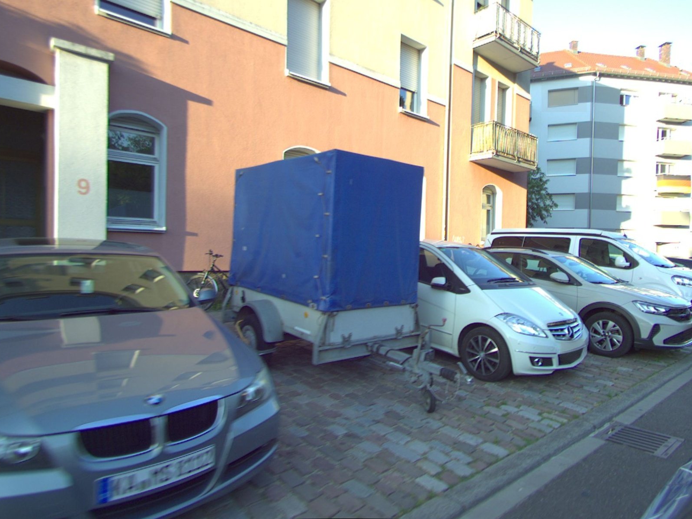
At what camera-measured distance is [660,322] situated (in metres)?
5.95

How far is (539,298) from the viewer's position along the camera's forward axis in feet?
17.0

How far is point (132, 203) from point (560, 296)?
7.40 metres

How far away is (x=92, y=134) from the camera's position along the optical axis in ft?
23.1

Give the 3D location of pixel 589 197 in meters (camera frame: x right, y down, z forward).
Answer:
(19.76, -4.85, 34.66)

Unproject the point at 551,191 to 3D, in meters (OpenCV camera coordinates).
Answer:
(15.51, -4.94, 32.30)

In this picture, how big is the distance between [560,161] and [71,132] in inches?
1458

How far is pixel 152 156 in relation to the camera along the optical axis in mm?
8197

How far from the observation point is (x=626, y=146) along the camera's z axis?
3504 cm

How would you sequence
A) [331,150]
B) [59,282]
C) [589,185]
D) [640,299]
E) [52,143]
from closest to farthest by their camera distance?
[331,150]
[59,282]
[640,299]
[52,143]
[589,185]

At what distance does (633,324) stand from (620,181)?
115 ft

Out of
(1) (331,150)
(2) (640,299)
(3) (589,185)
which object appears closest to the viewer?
(1) (331,150)

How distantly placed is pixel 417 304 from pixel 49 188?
611cm

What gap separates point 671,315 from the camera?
19.5ft

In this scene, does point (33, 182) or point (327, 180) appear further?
point (33, 182)

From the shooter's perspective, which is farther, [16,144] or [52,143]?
[16,144]

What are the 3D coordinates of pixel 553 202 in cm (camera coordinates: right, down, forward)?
(1750, -465, 3602)

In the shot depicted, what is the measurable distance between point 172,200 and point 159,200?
29cm

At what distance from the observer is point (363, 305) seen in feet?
14.6

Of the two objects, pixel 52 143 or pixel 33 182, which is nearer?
pixel 52 143

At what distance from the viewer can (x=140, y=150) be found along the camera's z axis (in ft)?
26.6

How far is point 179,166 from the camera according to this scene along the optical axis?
817 cm

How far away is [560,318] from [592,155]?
35.3 metres
